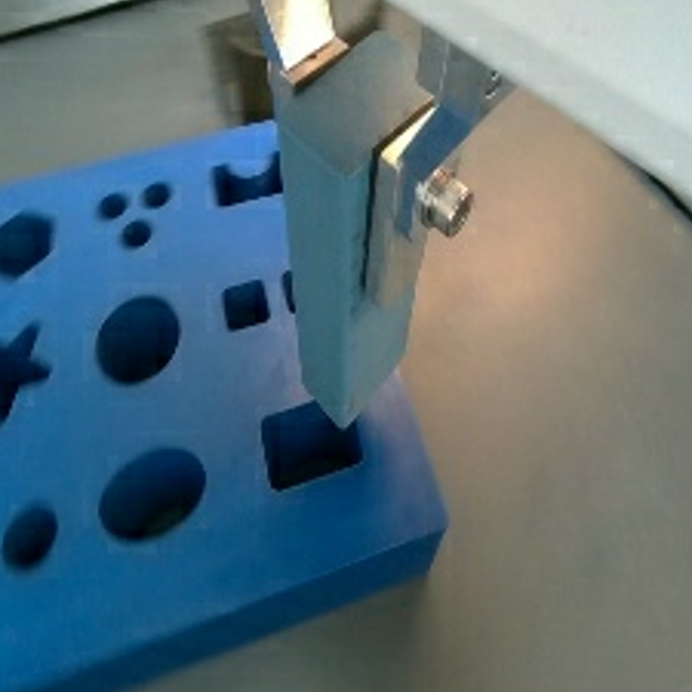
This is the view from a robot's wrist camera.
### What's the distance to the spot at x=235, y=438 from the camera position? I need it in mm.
218

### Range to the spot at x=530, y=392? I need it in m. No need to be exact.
0.29

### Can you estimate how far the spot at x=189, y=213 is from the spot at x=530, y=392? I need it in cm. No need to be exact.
22

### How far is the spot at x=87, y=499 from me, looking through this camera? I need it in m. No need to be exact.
0.20

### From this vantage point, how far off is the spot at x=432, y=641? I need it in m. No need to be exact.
0.23

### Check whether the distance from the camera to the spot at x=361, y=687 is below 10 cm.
no

